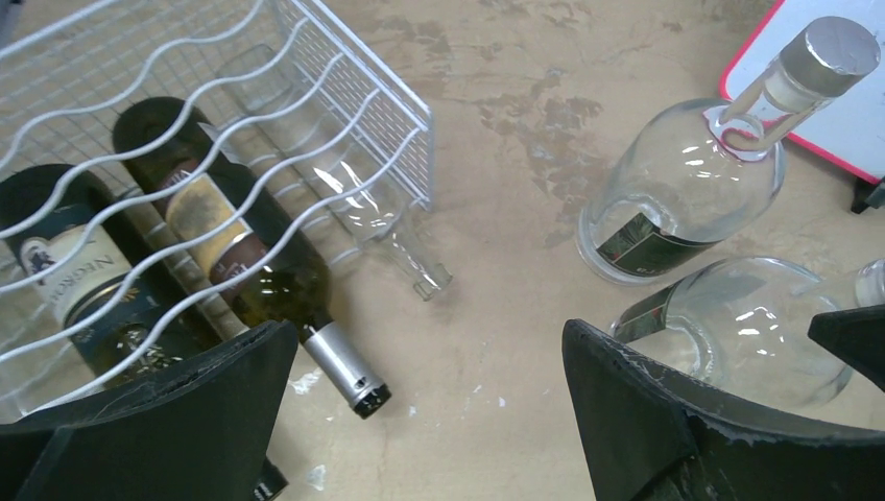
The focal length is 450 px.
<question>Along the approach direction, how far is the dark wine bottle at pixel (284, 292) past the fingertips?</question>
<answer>Around 4.3 in forward.</answer>
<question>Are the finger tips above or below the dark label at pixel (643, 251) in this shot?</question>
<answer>In the shot, the finger tips are below the dark label at pixel (643, 251).</answer>
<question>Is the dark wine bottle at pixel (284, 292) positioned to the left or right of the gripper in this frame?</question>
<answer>Left for the dark wine bottle at pixel (284, 292).</answer>
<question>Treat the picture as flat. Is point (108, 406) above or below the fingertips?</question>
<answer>In the picture, point (108, 406) is below the fingertips.</answer>
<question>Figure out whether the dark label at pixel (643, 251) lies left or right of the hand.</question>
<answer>Right, I think.</answer>
